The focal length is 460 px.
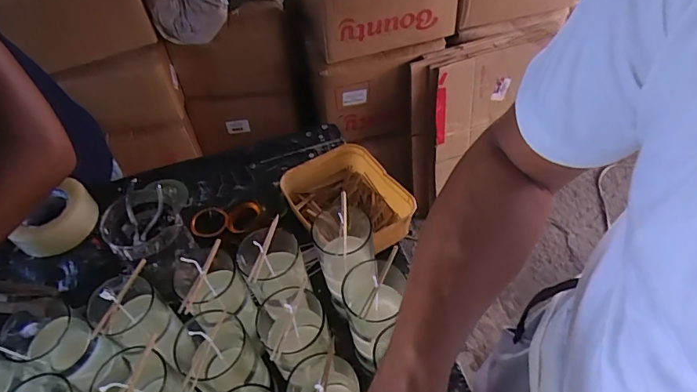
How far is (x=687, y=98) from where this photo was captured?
0.213 metres

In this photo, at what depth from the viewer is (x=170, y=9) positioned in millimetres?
1465

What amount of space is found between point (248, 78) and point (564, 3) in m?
1.012

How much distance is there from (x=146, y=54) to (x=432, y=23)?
863 millimetres

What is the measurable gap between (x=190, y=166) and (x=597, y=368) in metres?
0.776

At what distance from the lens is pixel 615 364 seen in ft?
0.962

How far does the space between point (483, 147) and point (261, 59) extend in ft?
4.157

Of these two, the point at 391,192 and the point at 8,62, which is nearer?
the point at 8,62

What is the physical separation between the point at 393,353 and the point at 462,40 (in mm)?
1230

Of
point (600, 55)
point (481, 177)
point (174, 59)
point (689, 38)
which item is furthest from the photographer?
point (174, 59)

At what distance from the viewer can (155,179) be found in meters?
0.877

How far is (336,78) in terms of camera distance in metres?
1.376

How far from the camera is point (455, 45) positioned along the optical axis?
53.37 inches

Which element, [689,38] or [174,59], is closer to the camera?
[689,38]

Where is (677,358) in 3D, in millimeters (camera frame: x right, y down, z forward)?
(173, 86, 240)

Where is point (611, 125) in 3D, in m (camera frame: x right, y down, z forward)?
(0.161, -0.043, 0.279)

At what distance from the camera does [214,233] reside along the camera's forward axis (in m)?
0.771

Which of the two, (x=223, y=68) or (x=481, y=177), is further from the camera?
(x=223, y=68)

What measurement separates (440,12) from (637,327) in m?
1.175

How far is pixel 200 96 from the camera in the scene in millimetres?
1596

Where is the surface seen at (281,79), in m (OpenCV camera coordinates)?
(-0.236, -0.408, 1.596)

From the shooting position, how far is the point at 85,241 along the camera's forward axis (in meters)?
0.810

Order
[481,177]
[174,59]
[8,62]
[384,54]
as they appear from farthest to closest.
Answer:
1. [174,59]
2. [384,54]
3. [8,62]
4. [481,177]
